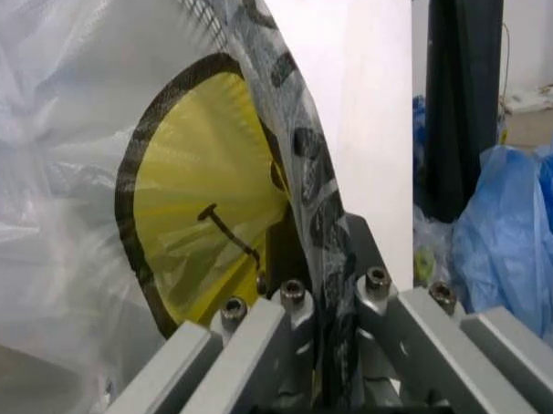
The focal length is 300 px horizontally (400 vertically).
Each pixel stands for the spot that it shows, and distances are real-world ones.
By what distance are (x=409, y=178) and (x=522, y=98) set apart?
246.4cm

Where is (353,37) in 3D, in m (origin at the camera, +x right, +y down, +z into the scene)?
(0.089, -0.146, 0.342)

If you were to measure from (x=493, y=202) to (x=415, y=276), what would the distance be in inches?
6.96

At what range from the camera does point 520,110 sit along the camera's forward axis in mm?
2061

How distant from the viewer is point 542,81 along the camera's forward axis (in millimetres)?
2209

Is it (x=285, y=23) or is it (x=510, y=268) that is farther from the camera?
(x=510, y=268)

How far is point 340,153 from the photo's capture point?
0.368m

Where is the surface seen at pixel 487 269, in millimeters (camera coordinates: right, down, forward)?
(385, 85, 535)

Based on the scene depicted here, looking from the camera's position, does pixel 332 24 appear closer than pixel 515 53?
Yes

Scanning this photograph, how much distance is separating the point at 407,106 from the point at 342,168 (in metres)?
0.100

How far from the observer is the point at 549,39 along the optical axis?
78.58 inches

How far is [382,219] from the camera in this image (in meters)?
0.395

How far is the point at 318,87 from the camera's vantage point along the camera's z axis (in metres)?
0.347

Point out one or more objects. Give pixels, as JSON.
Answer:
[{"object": "printed film", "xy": [217, 198]}]

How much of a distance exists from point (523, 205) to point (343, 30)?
428 millimetres

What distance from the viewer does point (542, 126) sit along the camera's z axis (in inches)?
71.80

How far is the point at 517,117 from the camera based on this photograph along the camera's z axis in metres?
2.047
